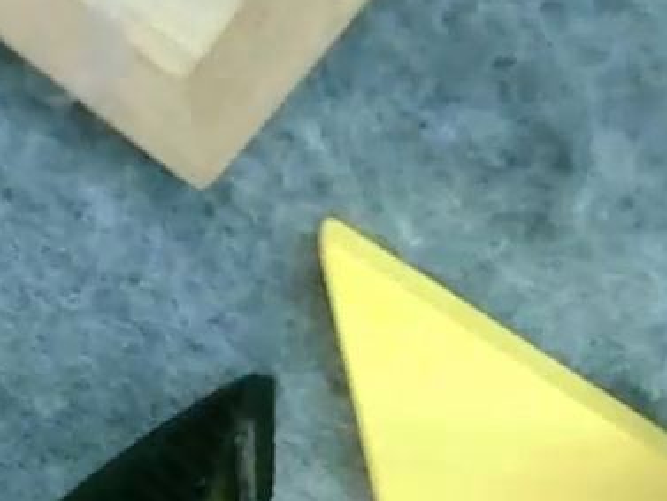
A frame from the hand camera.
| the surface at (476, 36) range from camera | 94 millimeters |
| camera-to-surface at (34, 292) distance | 113 millimeters |
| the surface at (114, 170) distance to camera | 104 millimeters |
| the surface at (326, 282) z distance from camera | 102 millimeters |
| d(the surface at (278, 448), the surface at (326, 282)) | 35 millimeters |
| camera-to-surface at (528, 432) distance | 107 millimeters |
